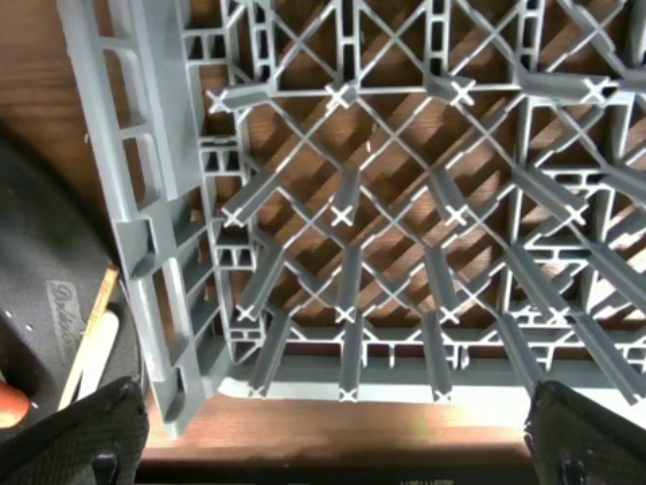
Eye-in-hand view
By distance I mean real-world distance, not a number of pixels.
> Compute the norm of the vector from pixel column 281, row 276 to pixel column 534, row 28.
Approximately 22.7cm.
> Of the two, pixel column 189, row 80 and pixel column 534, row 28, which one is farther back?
Farther: pixel column 189, row 80
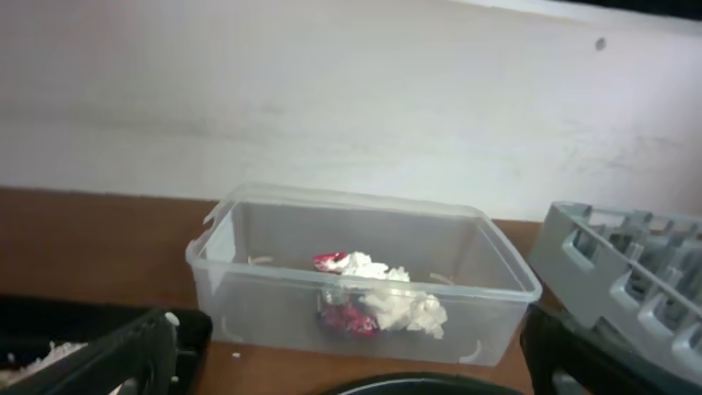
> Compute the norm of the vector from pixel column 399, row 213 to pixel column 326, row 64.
Approximately 25.6cm.
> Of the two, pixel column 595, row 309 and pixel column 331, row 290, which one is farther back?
Farther: pixel column 595, row 309
